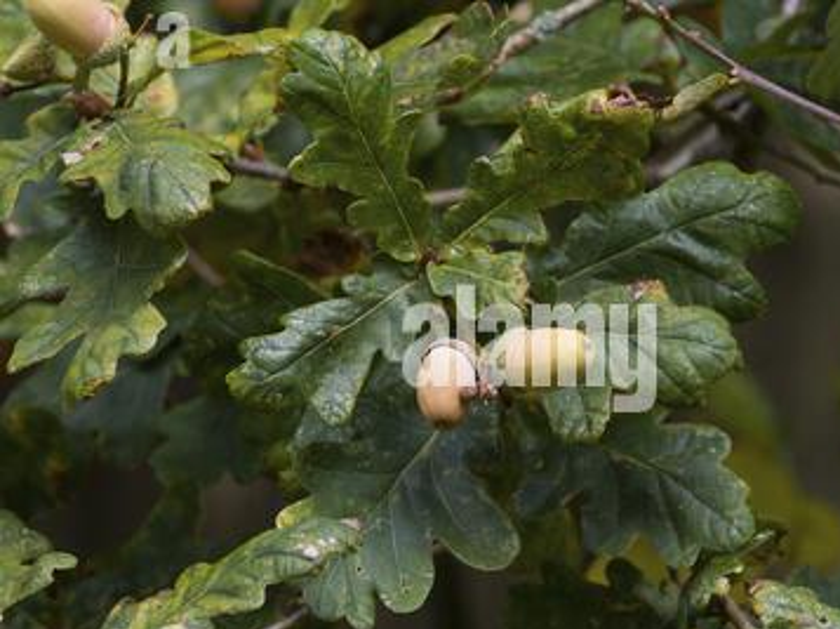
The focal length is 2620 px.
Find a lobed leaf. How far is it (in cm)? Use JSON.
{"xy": [681, 239], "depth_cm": 72.0}
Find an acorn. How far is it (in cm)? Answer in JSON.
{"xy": [542, 354], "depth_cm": 64.7}
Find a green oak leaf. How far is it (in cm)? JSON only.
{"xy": [184, 613], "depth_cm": 66.5}
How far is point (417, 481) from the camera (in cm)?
71.0
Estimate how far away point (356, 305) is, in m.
0.682
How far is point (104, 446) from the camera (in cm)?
83.5
